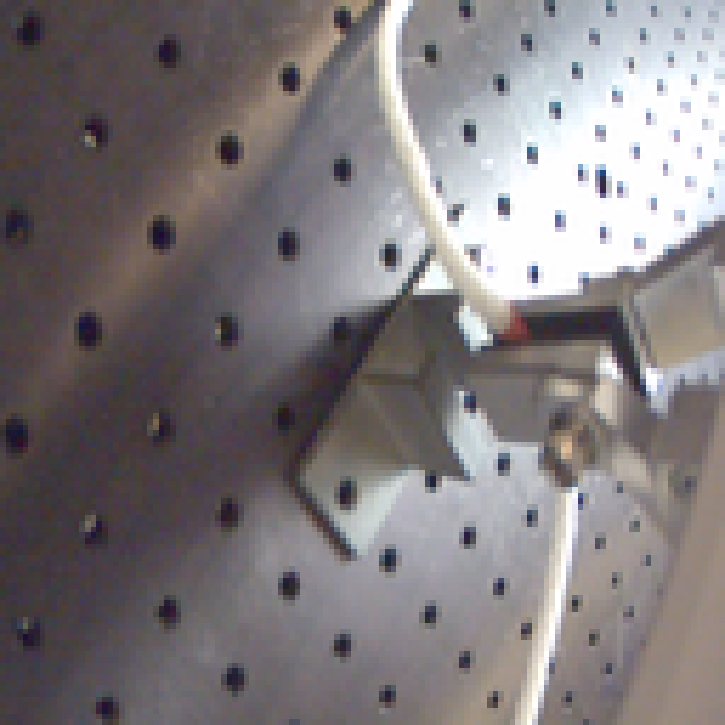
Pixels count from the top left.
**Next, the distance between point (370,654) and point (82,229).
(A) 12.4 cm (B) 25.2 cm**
(A)

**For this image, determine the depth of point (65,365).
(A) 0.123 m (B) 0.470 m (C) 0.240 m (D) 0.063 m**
(A)

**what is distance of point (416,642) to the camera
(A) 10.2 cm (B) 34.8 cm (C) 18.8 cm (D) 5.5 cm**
(C)

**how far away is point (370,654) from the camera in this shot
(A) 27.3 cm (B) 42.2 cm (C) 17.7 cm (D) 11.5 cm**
(C)

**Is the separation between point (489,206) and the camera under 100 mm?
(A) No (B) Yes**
(A)

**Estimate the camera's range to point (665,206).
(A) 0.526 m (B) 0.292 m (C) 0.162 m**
(B)

